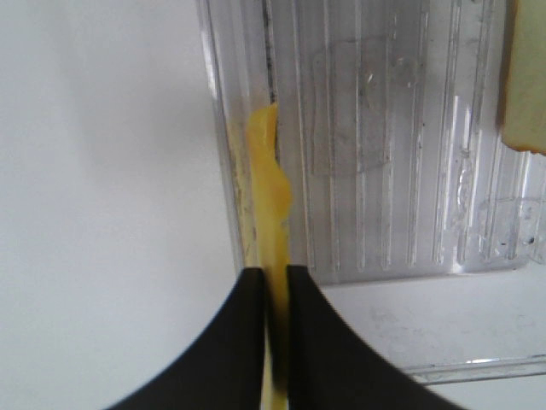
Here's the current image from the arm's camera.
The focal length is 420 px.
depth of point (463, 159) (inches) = 6.7
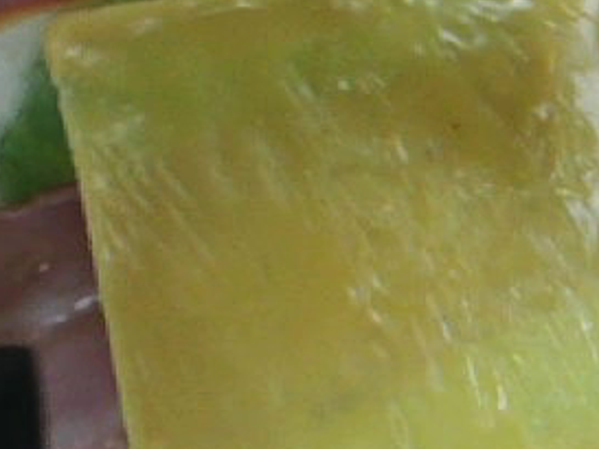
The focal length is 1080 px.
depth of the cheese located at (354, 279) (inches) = 5.3
